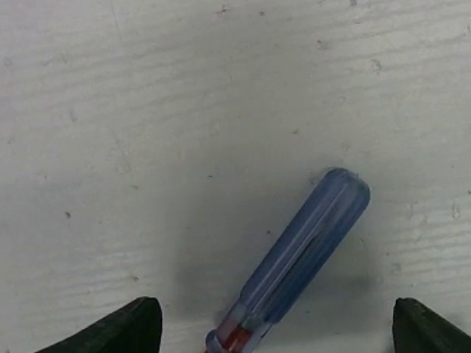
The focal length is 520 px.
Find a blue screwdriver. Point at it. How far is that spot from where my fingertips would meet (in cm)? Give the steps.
Where the fingertips would meet: at (274, 308), depth: about 14.9 cm
Blue screwdriver: at (339, 197), depth: about 14.4 cm
Forward = object depth - fingertip depth = 14.4 - 14.9 = -0.5 cm
Right of the fingertips: about 1.8 cm
Down from the fingertips: about -3.1 cm
Straight-line distance = sqrt(forward^2 + right^2 + down^2) = sqrt((-0.5)^2 + 1.8^2 + (-3.1)^2) = 3.6 cm
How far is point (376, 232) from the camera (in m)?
0.152
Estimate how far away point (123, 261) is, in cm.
15.3
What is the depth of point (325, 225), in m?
0.146
